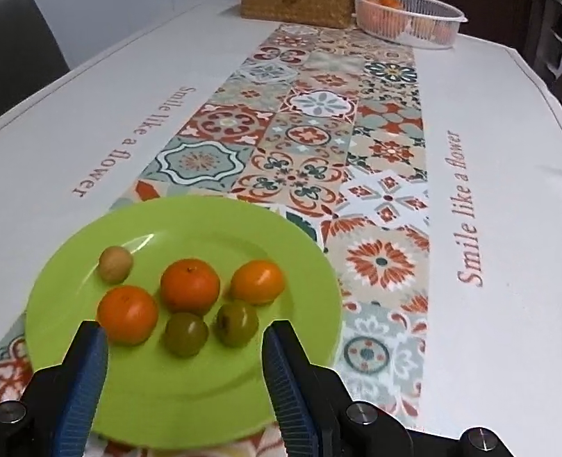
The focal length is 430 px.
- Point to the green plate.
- (179, 405)
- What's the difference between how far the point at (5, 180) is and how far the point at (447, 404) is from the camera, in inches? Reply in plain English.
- By about 6.0 in.
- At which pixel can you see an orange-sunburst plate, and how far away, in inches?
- The camera can't see the orange-sunburst plate from here.
